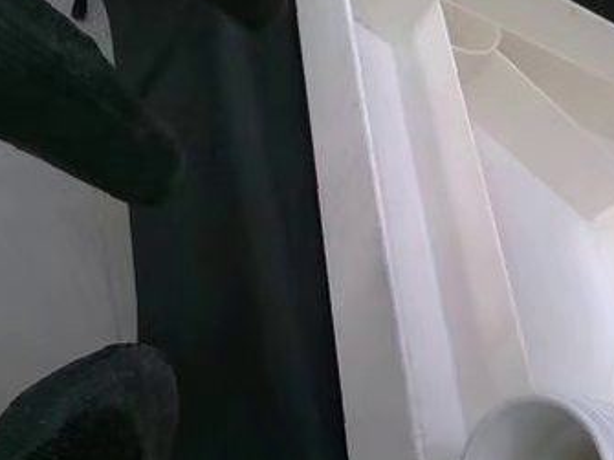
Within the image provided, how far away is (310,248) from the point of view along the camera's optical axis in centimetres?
22.9

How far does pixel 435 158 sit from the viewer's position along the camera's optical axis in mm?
252

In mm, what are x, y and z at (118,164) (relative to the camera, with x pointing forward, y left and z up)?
(124, 31, 11)

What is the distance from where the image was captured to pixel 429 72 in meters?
0.270

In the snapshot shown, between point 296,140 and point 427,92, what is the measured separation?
0.173ft

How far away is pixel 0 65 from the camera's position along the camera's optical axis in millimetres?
112

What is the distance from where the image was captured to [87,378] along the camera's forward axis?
8.5cm

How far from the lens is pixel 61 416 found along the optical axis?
0.248ft

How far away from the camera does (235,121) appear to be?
0.250 meters

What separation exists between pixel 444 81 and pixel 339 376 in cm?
11.6

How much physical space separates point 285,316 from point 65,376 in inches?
5.06

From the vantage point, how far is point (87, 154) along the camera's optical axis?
0.122m

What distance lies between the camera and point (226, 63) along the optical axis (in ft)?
0.850

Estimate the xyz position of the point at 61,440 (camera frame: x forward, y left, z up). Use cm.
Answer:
(7.2, 2.4, -2.0)

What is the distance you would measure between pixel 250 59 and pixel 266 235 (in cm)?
7.0

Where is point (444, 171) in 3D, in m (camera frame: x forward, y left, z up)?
(0.248, -0.045, 0.019)
